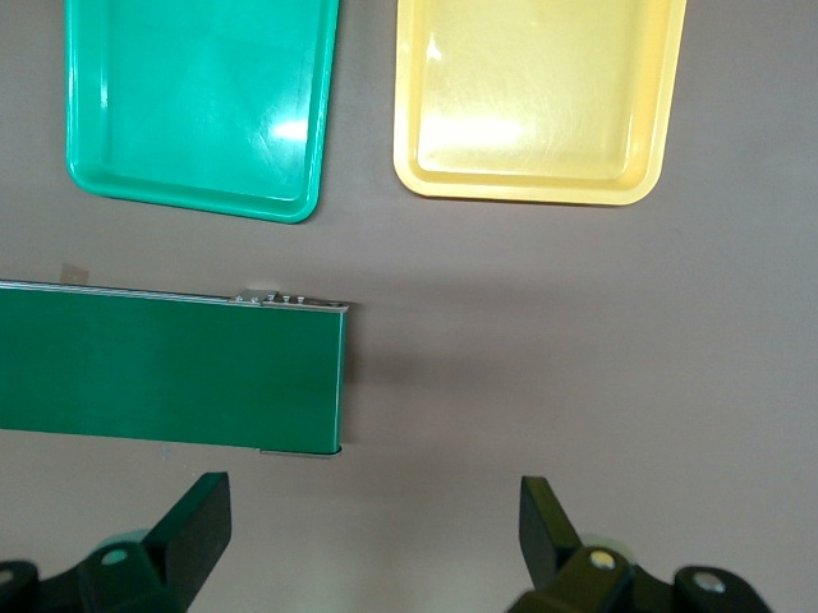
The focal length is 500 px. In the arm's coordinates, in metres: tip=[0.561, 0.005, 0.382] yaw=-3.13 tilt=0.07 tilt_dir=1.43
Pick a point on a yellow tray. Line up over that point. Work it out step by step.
Yellow tray: pixel (534, 101)
Spot straight below the gripper: (402, 298)
Error right in the image ≈ 0.137 m
Error up in the image ≈ 0.201 m
Image right, in the arm's axes = (cos(yaw), sin(yaw)) = (cos(-3.13), sin(-3.13)) = (-1.000, -0.012)
Image up, in the arm's axes = (-sin(yaw), cos(yaw)) = (0.012, -1.000)
Move = error right × image right + error up × image up = 0.137 × (-1.000, -0.012) + 0.201 × (0.012, -1.000) = (-0.135, -0.203) m
Target = tip + move = (0.561, 0.005) + (-0.135, -0.203) = (0.426, -0.198) m
Distance to move = √((-0.135)² + (-0.203)²) = 0.244 m
Lined up already (within 0.02 m)? 0.244 ≥ 0.02, so no
